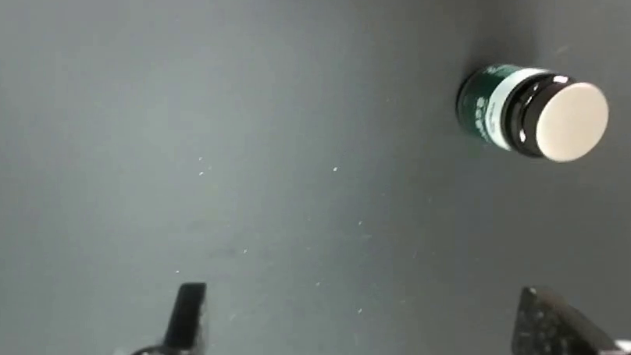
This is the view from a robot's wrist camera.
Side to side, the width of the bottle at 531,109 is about 6.4 centimeters.
